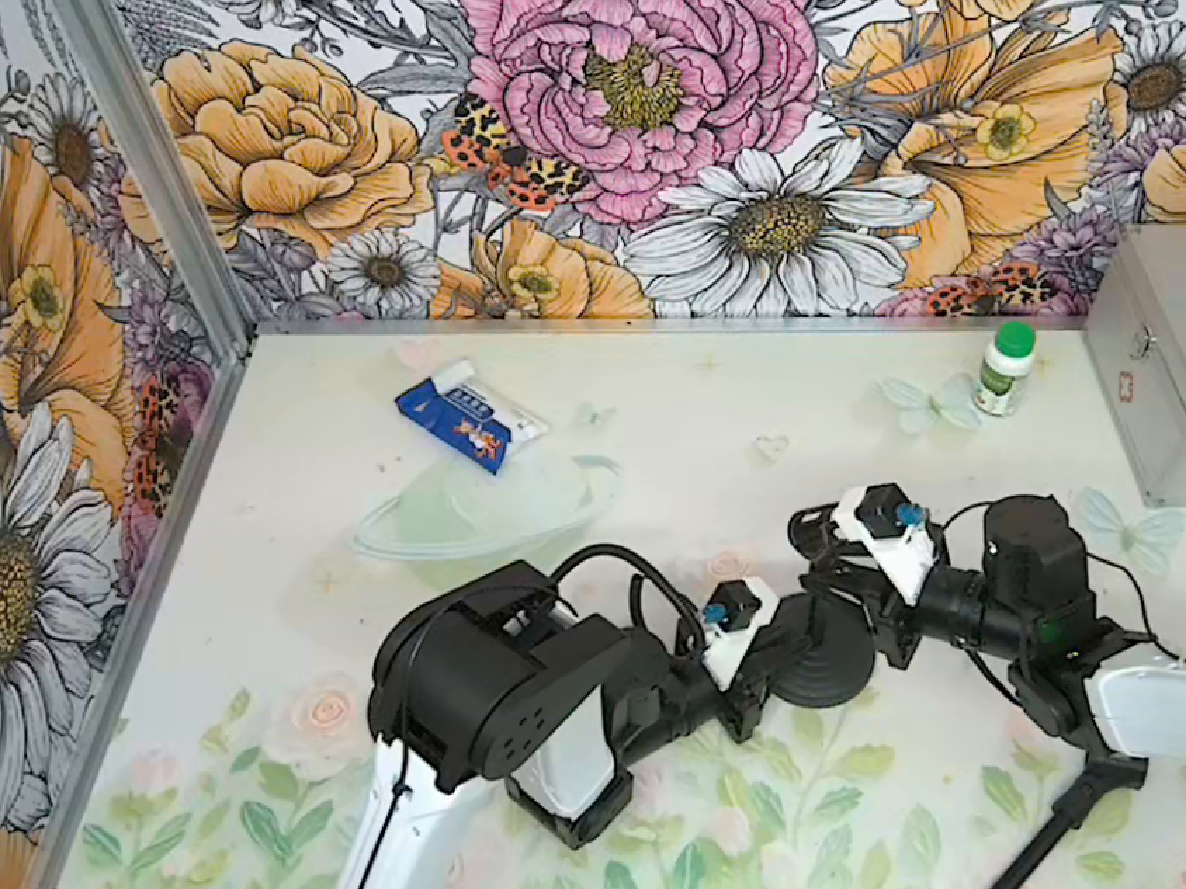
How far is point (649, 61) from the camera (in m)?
1.017
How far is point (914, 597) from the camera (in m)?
0.797
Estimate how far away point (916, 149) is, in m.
1.096
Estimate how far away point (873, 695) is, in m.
0.950
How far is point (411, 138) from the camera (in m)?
1.078
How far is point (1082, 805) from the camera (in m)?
0.872
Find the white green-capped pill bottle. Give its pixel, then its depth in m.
(1009, 356), 1.091 m
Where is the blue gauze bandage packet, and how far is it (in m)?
(486, 429), 1.098 m
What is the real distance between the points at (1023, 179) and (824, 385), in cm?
30.3
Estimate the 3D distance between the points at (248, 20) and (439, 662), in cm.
69.6
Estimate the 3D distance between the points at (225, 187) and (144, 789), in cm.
60.4
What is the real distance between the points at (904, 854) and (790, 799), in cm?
10.0
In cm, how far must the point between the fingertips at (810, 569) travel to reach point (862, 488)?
12.7
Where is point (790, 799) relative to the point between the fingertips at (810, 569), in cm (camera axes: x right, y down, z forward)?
-1.5, 19.4, 1.3
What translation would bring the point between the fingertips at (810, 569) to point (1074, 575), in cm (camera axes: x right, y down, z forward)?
16.1, -1.9, -16.3
